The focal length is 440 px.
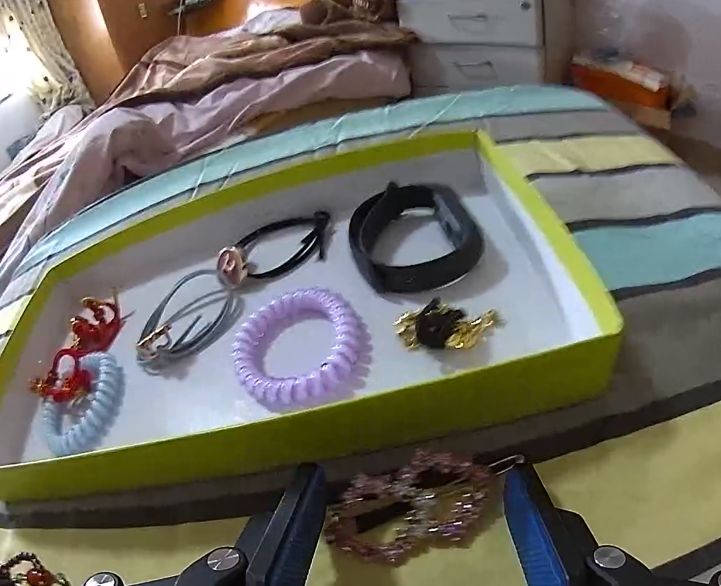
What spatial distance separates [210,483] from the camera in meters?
0.14

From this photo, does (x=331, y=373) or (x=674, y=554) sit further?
(x=331, y=373)

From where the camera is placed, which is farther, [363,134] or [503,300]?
[363,134]

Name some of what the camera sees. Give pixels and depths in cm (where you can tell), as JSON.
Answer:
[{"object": "lime-green tray", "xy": [303, 432], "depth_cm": 11.4}, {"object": "pink sparkly bracelet", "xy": [412, 517]}]

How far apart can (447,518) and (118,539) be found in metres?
0.12

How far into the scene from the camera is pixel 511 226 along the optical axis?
0.629 ft

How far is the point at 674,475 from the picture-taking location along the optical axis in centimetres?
9.8

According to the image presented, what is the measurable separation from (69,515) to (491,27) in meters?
1.19

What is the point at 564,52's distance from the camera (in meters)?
1.05

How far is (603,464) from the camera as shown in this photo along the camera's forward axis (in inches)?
4.25

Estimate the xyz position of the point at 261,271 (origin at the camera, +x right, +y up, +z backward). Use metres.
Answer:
(-0.049, 0.012, -0.214)

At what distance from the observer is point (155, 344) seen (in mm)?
191

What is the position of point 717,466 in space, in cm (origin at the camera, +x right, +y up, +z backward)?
(11.1, -5.0, -9.3)

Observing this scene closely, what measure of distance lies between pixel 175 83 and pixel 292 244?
89.2cm

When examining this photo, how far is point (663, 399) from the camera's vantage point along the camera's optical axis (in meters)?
0.12

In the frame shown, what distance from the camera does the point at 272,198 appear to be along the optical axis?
0.23m

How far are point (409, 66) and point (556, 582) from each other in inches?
50.41

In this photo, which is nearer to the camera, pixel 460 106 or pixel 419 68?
pixel 460 106
